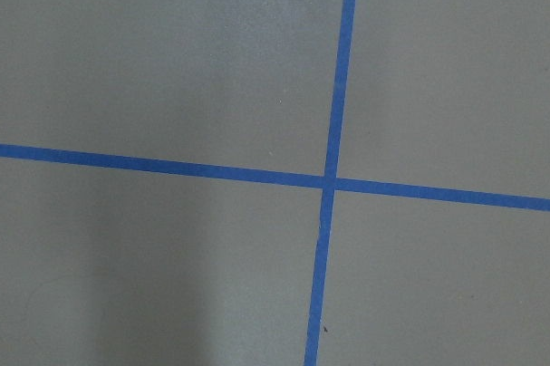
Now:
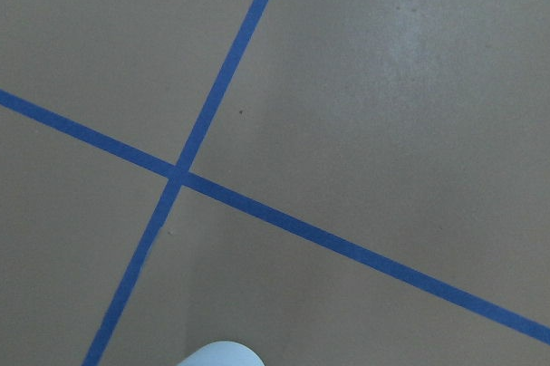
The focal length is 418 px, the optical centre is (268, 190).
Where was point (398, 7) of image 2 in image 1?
out of view
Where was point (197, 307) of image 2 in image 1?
out of view
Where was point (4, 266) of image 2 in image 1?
out of view
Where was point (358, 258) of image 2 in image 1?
out of view
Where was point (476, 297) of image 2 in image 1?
[93, 153]
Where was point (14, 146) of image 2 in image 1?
out of view
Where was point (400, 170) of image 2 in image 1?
[1, 69]
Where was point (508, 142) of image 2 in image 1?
[82, 19]
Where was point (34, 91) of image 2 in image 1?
out of view
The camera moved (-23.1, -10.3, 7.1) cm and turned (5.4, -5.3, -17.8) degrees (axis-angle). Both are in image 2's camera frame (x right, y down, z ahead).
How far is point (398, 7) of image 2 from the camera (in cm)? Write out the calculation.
Match in image 1: out of view, so can't triangulate
Estimated depth ≈ 28.6 cm
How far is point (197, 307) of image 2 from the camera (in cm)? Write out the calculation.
Match in image 1: out of view, so can't triangulate
Estimated depth ≈ 27.8 cm
